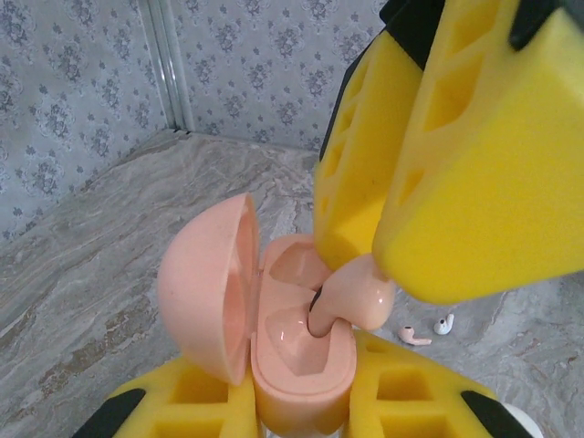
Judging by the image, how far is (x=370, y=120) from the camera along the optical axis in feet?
0.246

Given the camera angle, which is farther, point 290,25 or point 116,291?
point 290,25

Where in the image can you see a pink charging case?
[297, 366]

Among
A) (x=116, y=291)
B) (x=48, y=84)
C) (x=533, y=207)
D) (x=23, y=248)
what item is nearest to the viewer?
(x=533, y=207)

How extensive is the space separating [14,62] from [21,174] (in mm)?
141

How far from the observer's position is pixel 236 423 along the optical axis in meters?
0.055

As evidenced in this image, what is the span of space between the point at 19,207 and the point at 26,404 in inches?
11.04

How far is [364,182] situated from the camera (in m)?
0.073

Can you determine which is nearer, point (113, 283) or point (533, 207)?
point (533, 207)

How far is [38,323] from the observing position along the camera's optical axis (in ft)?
1.216

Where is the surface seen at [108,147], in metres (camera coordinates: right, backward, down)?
(-0.309, -0.604, -0.122)

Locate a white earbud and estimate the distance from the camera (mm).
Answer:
(444,323), 363 mm

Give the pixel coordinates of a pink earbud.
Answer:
[360, 296]

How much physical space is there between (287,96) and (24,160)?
0.423 m

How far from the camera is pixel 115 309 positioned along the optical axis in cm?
38.5

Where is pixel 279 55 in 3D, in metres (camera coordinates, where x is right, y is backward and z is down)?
(-0.018, -0.615, -0.283)

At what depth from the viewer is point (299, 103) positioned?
2.153 feet

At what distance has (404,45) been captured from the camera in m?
0.078

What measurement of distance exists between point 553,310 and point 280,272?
1.417 feet

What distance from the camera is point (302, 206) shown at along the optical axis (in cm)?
52.2
